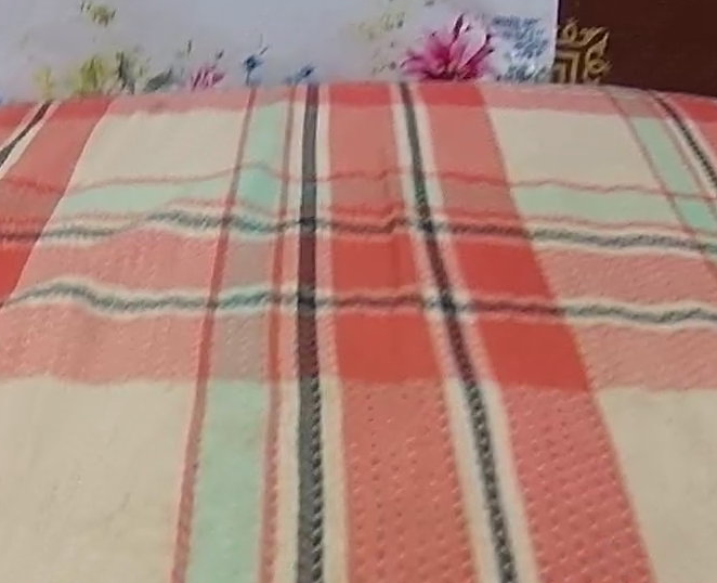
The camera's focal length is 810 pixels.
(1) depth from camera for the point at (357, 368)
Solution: approximately 24.9 cm
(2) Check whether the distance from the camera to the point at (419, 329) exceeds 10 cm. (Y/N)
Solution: Y
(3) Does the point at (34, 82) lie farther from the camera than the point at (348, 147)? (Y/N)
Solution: Y
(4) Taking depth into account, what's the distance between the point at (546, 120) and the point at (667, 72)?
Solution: approximately 13.3 cm
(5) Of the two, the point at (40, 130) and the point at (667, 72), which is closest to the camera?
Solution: the point at (40, 130)
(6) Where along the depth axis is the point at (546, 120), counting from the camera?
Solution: approximately 40.3 cm
